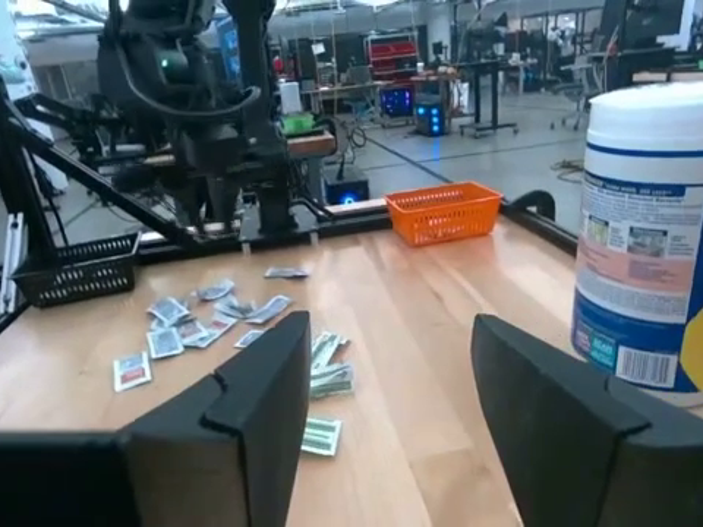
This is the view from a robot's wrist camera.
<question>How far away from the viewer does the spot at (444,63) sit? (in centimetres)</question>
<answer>458.0 centimetres from the camera.</answer>
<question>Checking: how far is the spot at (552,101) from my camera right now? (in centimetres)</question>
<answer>The camera is 478.5 centimetres from the spot at (552,101).</answer>
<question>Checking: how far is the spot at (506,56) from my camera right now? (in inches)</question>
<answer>It's roughly 183.7 inches from the lens.</answer>
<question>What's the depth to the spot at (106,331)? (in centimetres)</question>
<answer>Somewhere near 53.7 centimetres.</answer>
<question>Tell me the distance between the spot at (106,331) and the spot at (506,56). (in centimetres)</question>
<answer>I'd say 497.1 centimetres.</answer>
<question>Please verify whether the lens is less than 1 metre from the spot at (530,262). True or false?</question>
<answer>True</answer>
